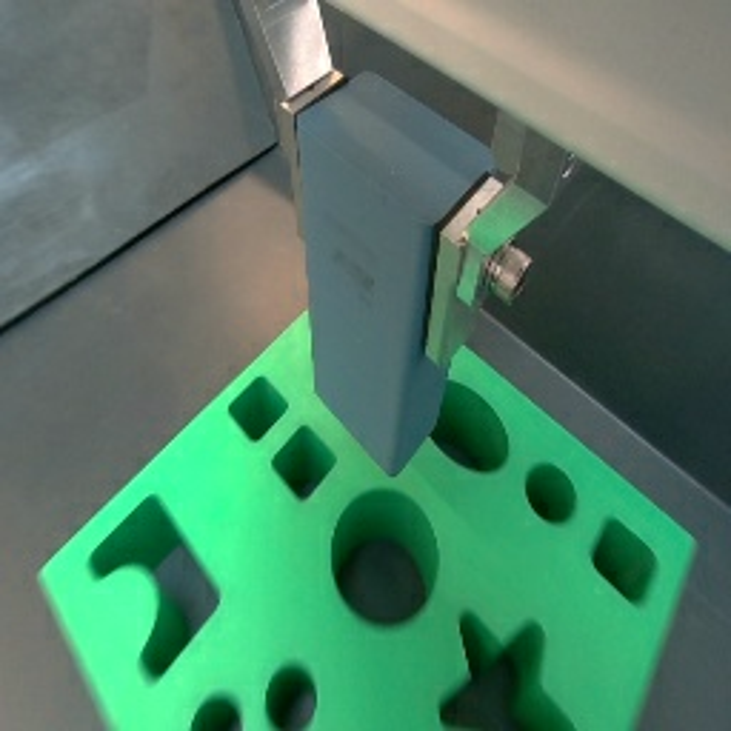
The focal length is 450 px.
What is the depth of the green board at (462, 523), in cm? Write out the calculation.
Actual span ≈ 29.4 cm
Opposite edges: (89, 523), (675, 523)
Span in the image = 675 − 89 = 586 px
Depth = focal length × actual span ÷ span in the image = 450 × 29.4 ÷ 586 = 22.6 cm
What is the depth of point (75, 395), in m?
0.319
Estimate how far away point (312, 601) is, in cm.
20.5
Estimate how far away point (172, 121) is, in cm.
41.6
